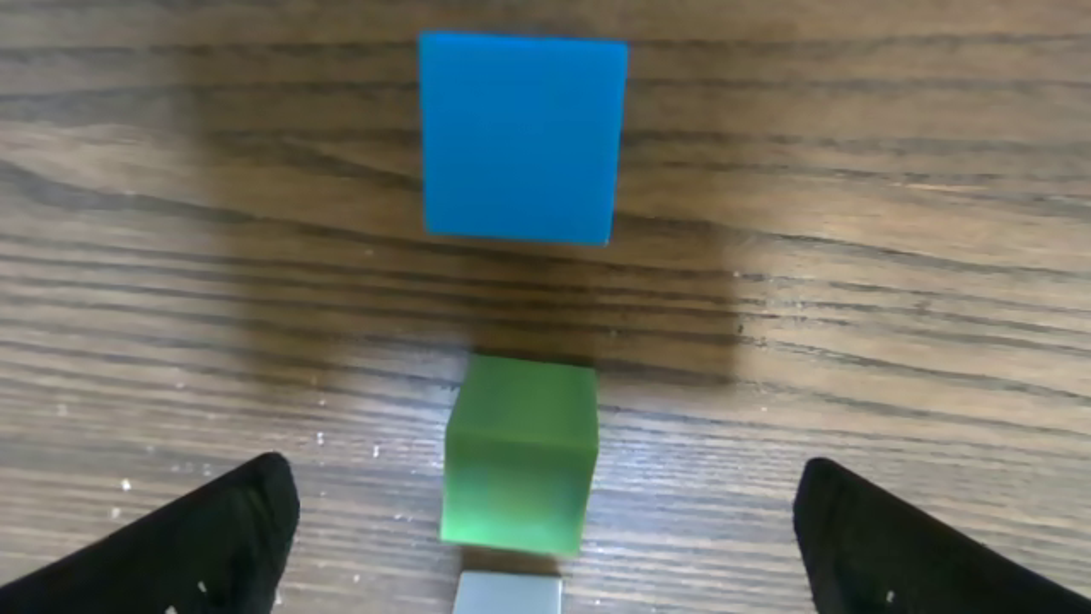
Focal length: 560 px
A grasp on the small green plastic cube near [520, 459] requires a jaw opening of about 2.5 centimetres.
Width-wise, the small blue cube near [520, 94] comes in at 2.6 centimetres.
